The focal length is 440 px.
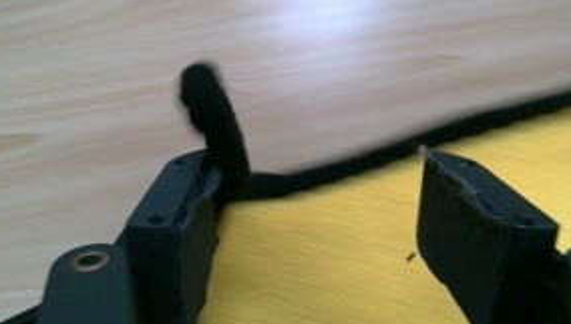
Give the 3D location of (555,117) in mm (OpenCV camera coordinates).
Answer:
(108, -18, 176)

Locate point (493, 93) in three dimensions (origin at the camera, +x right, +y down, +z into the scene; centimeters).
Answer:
(8.6, -2.8, 18.4)

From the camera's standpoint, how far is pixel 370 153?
16.8 centimetres

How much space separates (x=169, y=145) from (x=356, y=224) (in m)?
0.078

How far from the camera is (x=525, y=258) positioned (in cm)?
6.6

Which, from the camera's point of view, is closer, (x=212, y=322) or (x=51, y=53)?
(x=212, y=322)

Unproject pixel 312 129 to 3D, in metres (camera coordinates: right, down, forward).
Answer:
(0.011, -0.013, 0.175)

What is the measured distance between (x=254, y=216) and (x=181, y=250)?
0.280ft

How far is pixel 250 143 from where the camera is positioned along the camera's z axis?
0.172 meters

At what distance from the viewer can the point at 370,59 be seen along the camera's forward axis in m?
0.196

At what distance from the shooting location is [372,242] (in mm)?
148

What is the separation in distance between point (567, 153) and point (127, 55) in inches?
7.42

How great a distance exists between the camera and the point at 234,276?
0.467ft

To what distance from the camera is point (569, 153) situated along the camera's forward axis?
0.167 m

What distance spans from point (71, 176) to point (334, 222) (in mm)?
101

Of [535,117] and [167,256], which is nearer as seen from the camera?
[167,256]

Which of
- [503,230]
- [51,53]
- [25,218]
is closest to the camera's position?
[503,230]

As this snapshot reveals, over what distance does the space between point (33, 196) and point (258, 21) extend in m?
0.125

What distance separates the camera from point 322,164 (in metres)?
0.166

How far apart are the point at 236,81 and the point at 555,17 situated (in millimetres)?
153

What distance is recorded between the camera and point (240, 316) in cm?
13.5

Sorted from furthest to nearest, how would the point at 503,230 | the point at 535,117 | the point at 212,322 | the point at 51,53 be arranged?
the point at 51,53 > the point at 535,117 > the point at 212,322 > the point at 503,230

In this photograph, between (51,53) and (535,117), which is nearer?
(535,117)
